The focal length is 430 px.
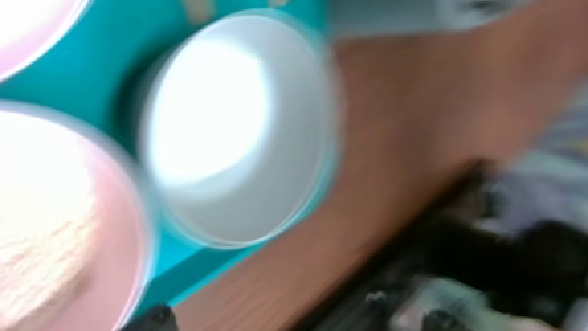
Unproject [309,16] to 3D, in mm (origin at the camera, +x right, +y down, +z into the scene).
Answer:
(10, -99, 288)

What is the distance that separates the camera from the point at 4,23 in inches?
6.81

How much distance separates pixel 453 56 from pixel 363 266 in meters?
0.231

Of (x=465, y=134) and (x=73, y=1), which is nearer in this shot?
(x=73, y=1)

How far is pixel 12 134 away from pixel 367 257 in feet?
1.042

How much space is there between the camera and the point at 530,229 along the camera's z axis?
1.228 ft

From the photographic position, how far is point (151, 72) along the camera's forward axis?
209mm

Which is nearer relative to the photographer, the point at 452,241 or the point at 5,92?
the point at 5,92

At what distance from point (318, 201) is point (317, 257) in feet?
0.166

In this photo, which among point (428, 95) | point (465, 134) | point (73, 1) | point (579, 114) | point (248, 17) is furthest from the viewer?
point (579, 114)

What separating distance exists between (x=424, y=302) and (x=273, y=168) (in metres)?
0.257

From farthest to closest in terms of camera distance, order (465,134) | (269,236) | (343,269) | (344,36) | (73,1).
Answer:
(465,134) > (343,269) > (344,36) > (269,236) > (73,1)

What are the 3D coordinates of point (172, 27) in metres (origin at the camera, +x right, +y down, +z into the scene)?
(-0.063, -0.072, 0.227)

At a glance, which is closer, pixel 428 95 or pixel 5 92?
pixel 5 92

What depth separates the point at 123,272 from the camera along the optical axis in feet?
0.653

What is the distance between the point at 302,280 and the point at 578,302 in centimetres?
21.1

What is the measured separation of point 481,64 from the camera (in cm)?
48.5

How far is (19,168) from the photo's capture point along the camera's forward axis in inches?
7.33

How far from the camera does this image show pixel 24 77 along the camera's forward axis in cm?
18.7

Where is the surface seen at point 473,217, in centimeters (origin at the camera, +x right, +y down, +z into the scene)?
(21.4, 6.2, 50.6)

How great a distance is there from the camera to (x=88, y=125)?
0.687 feet

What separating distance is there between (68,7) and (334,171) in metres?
0.223

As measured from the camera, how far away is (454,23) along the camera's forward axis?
23.8cm
